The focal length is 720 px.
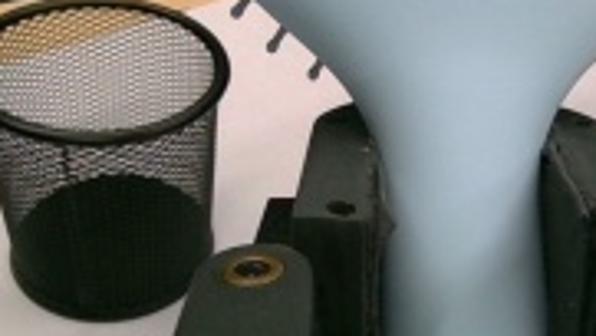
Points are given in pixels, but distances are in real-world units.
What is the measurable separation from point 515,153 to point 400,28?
2.2 cm

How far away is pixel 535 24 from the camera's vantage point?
0.086 meters

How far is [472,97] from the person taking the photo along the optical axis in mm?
89

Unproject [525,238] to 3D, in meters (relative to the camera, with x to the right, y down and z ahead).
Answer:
(0.030, 0.009, 0.091)

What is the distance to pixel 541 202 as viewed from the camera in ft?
0.304

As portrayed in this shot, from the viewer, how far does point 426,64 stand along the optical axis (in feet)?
0.294

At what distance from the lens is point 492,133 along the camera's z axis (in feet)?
0.293

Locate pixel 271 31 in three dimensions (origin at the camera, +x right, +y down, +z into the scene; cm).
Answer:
(-1.6, -9.1, 48.6)

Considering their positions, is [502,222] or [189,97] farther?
[189,97]

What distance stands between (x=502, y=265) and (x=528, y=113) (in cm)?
2.0

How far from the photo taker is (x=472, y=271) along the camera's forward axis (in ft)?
0.297

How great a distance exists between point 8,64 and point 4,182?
0.049m

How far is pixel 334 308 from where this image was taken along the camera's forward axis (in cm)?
8.0

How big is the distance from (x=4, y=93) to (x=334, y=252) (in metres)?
0.240

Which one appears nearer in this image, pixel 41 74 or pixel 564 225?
pixel 564 225

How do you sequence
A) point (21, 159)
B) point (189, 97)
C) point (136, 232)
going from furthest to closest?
point (189, 97), point (136, 232), point (21, 159)

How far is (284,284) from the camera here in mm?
71

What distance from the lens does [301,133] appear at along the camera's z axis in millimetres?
404

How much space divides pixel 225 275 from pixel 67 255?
0.716ft

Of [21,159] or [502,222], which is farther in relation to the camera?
[21,159]

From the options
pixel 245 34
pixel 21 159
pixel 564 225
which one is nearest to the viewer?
pixel 564 225

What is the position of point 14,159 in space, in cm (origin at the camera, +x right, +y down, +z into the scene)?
(-9.1, -0.3, 25.0)

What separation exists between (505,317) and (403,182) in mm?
22
